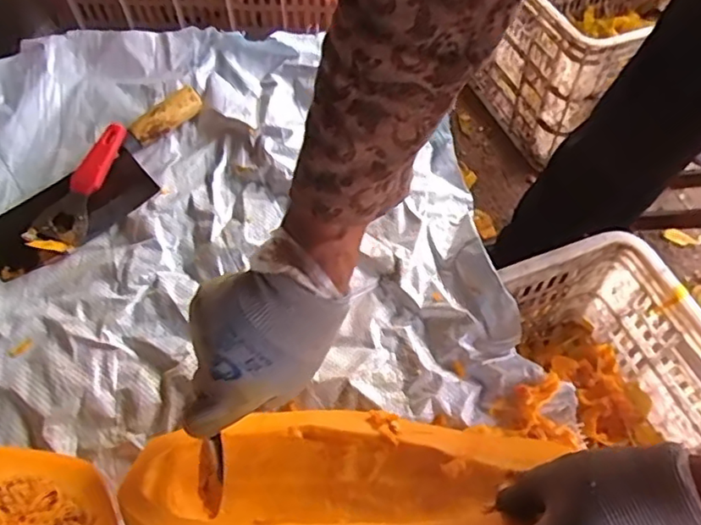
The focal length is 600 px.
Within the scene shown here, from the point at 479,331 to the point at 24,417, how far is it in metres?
0.381

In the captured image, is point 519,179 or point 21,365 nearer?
point 21,365

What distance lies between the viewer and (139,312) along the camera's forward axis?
53.2 centimetres

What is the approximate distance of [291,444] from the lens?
44.2 cm

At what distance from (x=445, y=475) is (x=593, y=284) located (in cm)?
41.7

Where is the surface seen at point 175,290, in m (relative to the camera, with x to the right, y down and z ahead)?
(-0.160, 0.025, 0.546)

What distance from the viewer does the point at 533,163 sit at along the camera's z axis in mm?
1128

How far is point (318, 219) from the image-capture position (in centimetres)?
35.4

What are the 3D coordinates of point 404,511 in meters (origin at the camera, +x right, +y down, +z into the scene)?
(0.037, 0.172, 0.413)

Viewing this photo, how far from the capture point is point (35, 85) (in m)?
0.655

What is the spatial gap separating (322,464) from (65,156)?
17.36 inches

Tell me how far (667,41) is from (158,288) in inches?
20.32

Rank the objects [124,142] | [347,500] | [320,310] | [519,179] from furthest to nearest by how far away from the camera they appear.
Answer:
[519,179] > [124,142] > [347,500] > [320,310]

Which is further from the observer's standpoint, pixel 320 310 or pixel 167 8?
pixel 167 8

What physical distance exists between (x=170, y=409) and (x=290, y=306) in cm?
17.9

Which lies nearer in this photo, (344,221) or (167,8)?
(344,221)

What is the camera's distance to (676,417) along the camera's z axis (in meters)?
0.696

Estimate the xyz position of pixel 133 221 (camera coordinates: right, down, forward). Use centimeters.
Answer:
(-21.6, -4.1, 59.4)

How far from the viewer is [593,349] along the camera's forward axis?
2.602ft

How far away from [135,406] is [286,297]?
19.8cm

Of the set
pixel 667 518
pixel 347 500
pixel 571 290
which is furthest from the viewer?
pixel 571 290

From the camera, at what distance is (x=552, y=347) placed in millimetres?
800

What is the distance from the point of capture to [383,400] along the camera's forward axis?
0.485 metres
